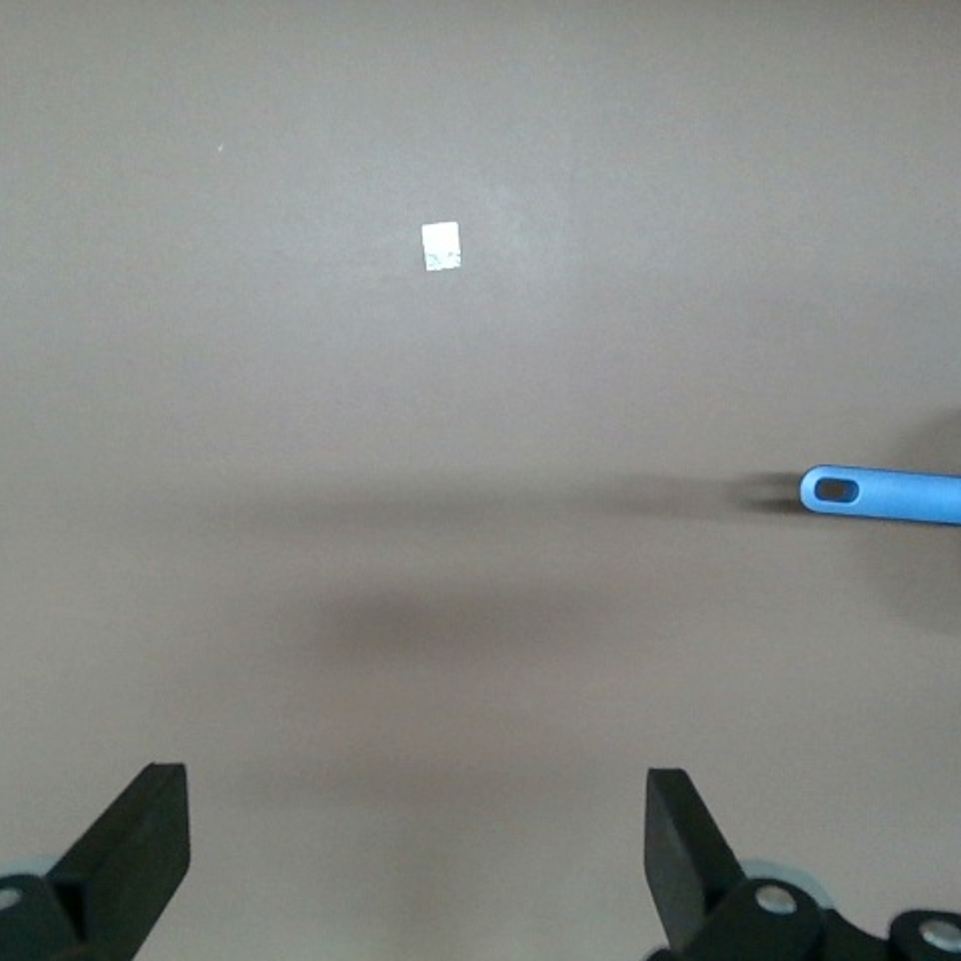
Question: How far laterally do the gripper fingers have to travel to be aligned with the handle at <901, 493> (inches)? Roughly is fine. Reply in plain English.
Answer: The TCP must translate sideways to align with the handle at <901, 493>, by 11 inches to the right.

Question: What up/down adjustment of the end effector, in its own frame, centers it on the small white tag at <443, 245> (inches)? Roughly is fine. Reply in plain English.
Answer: The up/down offset of the small white tag at <443, 245> from the tool axis, in the gripper's own frame, is 8 inches up.

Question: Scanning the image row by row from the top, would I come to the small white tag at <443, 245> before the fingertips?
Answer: Yes.

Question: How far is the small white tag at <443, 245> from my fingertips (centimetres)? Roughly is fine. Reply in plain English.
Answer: The gap between the jaw tips and the small white tag at <443, 245> is about 45 centimetres.

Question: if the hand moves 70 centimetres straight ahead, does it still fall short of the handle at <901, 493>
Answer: no

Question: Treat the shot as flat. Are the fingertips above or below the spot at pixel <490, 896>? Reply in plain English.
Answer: In the shot, the fingertips are above the spot at pixel <490, 896>.

